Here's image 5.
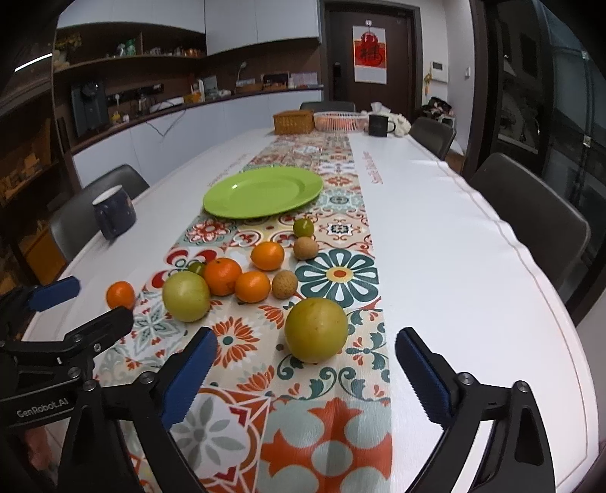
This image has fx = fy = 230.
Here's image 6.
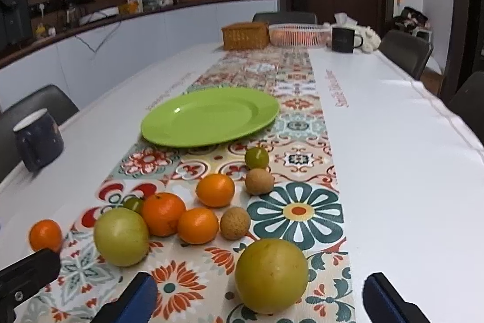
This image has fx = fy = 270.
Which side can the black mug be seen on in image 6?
Left
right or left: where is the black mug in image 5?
Left
